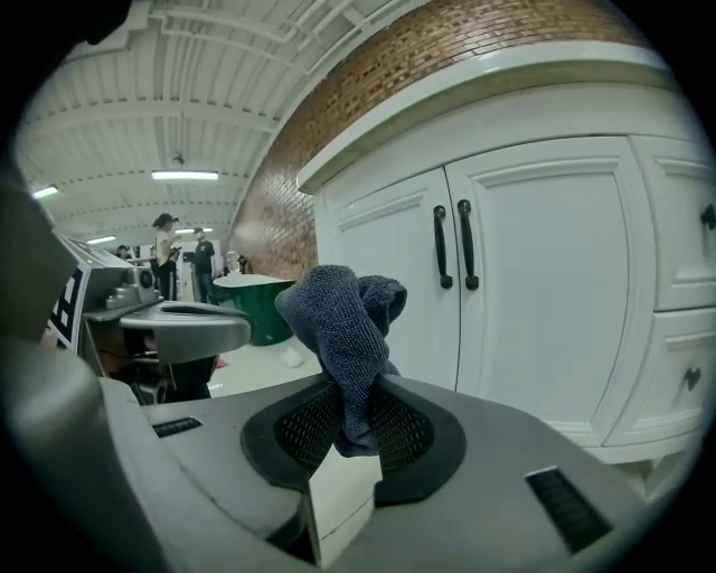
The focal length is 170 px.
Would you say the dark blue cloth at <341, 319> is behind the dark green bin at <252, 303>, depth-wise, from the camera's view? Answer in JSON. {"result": false}
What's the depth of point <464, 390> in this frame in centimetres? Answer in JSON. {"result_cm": 20.8}
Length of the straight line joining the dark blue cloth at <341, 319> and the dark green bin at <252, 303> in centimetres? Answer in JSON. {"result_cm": 137.5}
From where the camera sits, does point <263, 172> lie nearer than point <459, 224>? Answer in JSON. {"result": false}
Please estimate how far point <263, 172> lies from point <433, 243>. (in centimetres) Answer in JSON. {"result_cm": 294.7}
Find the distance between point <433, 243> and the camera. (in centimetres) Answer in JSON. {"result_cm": 22.7}
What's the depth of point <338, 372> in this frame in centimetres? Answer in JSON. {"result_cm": 8.0}
